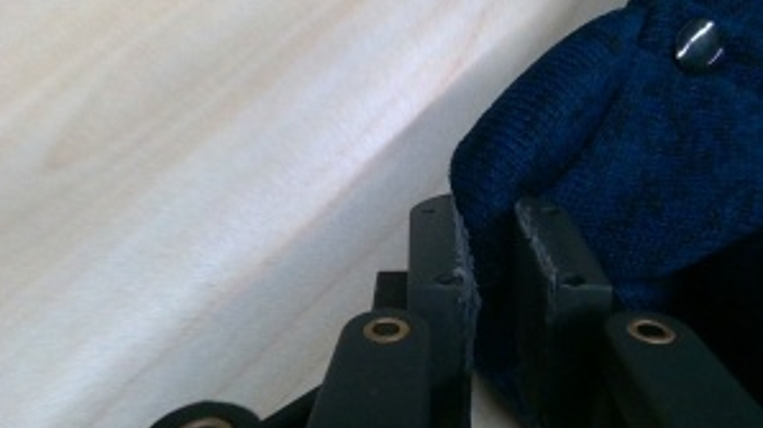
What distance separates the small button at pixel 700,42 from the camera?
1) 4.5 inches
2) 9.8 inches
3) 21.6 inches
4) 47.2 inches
1
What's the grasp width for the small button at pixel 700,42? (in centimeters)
1.1 centimeters
